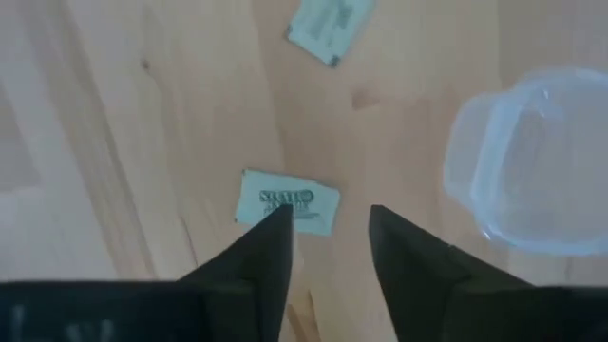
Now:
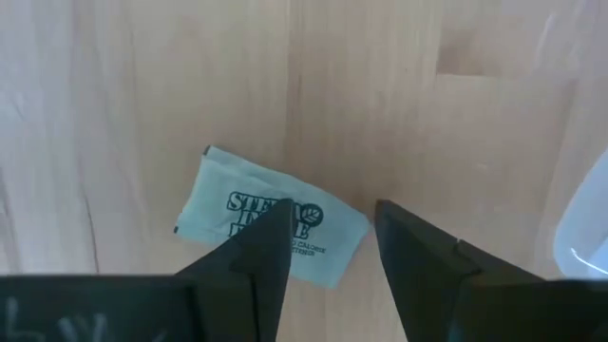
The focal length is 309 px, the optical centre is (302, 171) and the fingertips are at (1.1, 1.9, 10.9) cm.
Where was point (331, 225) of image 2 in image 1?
[319, 200]
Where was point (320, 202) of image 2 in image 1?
[311, 188]
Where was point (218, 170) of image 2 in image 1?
[252, 182]
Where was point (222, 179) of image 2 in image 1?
[255, 186]
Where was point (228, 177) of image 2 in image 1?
[258, 184]
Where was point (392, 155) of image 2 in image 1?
[342, 154]
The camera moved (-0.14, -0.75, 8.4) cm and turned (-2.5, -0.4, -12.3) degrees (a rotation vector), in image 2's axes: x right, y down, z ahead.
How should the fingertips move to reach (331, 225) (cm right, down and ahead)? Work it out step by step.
In image 1: (319, 200)
Lens distortion: small
With the camera's turn undone = (319, 200) rotated by (2.5, 0.4, 12.3) degrees = (316, 190)
Parallax in y = 190 - 225 = -35 px
Pixels from centre = 190 - 171 = 19 px
Depth = (focal length * move down - pixels from centre * move ahead) / parallax = (309 * (-0.75) - 19 * 8.4) / (-35) = (-231.75 - 159.6) / (-35) = -391.35 / (-35) = 11.2 cm
Right of the camera = (x - centre x) * depth / focal length = (331 - 302) * 11.2 / 309 = 1.1 cm
Down from the camera = (y - centre y) * depth / focal length = (225 - 171) * 11.2 / 309 = 2.0 cm
Offset = (right, down, depth) - fingertips = (1.1, 2.0, 11.2) - (1.1, 1.9, 10.9) = (0.0, 0.1, 0.3) cm
Would the fingertips close on that exact spot? yes
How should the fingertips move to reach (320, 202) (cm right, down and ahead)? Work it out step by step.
In image 1: (311, 188)
Lens distortion: small
With the camera's turn undone = (311, 188) rotated by (2.5, 0.4, 12.3) degrees = (311, 176)
Parallax in y = 176 - 202 = -26 px
Pixels from centre = 176 - 171 = 5 px
Depth = (focal length * move down - pixels from centre * move ahead) / parallax = (309 * (-0.75) - 5 * 8.4) / (-26) = (-231.75 - 42) / (-26) = -273.75 / (-26) = 10.5 cm
Right of the camera = (x - centre x) * depth / focal length = (320 - 302) * 10.5 / 309 = 0.6 cm
Down from the camera = (y - centre y) * depth / focal length = (202 - 171) * 10.5 / 309 = 1.1 cm
Offset = (right, down, depth) - fingertips = (0.6, 1.1, 10.5) - (1.1, 1.9, 10.9) = (-0.5, -0.8, -0.4) cm
Would the fingertips close on that exact spot? yes
